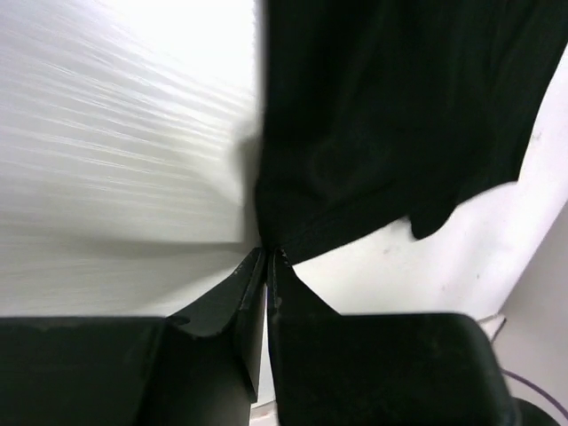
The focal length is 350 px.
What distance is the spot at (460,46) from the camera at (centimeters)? 17.7 centimeters
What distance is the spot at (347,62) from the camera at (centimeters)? 13.4 centimeters
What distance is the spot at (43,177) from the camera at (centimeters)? 9.2 centimeters
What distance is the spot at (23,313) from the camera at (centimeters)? 10.5 centimeters
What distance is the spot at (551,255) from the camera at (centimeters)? 56.7 centimeters
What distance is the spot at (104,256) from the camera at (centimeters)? 11.3 centimeters
